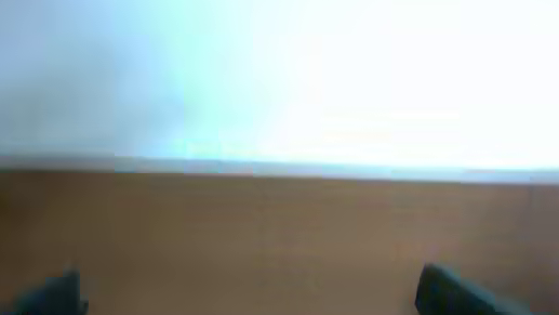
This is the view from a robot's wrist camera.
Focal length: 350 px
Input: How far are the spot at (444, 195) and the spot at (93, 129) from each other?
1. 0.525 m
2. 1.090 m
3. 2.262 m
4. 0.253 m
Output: 1. 0.525 m
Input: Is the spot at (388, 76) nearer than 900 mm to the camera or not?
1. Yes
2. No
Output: 1. Yes
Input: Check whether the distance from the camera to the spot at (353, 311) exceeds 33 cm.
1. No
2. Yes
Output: 2. Yes
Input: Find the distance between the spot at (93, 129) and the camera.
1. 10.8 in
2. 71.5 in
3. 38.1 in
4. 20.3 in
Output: 4. 20.3 in
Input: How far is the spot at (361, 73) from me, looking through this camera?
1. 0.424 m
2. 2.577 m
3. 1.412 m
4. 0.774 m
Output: 1. 0.424 m
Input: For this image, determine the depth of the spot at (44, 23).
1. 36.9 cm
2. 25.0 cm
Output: 1. 36.9 cm
